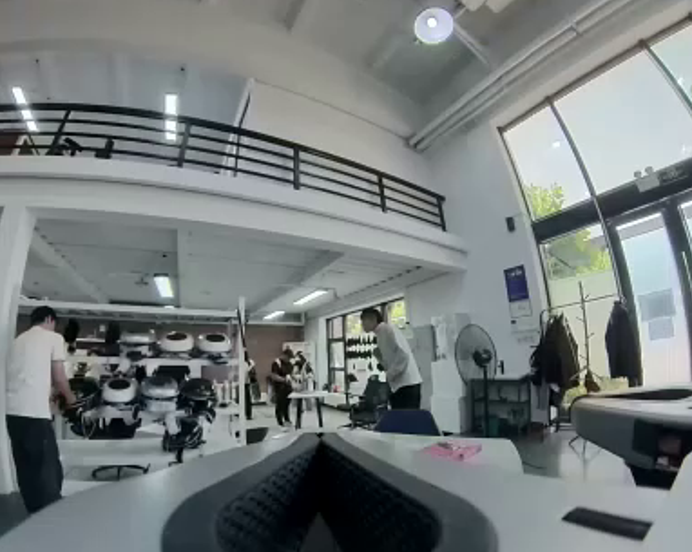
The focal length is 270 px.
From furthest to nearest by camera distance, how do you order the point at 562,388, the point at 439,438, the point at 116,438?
1. the point at 562,388
2. the point at 116,438
3. the point at 439,438

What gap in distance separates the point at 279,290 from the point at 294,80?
3.672m

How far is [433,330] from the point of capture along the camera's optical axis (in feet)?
13.972

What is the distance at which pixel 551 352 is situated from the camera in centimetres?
277.5

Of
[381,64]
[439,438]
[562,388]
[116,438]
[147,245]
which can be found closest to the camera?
[439,438]

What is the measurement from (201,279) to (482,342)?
181.68 inches

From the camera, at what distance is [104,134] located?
206.3cm

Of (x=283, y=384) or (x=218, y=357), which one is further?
(x=283, y=384)

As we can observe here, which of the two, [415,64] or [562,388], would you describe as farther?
[415,64]

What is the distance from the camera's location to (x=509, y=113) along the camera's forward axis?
378.0cm

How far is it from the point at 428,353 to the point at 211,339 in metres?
3.289

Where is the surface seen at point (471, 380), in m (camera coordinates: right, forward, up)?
(1.802, 3.567, -1.450)

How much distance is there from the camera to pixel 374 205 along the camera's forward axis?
380.3cm

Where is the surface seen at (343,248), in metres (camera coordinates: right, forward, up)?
(-0.029, 3.159, 0.315)

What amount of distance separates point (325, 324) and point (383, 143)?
163.24 inches

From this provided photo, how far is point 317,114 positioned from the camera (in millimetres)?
3884

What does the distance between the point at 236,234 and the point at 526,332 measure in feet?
12.303

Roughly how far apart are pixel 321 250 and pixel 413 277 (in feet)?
6.406

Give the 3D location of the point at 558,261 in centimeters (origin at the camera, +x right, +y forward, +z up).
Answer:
(289.4, 329.6, 23.8)

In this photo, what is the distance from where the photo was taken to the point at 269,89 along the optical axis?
3.555 meters

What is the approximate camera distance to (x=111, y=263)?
331.4 cm

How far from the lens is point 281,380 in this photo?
4.857 m
